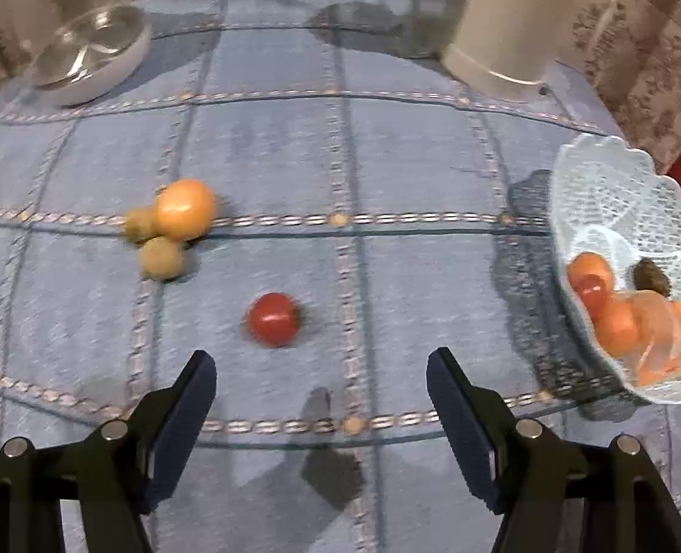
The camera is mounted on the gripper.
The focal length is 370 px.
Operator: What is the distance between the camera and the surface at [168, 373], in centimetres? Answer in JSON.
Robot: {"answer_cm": 19.4}
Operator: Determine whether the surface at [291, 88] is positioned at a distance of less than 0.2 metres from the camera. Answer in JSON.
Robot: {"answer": false}
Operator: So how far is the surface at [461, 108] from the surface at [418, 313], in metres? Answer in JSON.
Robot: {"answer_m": 0.199}
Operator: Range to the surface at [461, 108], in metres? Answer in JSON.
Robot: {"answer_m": 0.299}
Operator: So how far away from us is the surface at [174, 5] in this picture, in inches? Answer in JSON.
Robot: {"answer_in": 12.6}
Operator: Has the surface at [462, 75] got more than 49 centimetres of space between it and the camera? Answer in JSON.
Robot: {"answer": false}
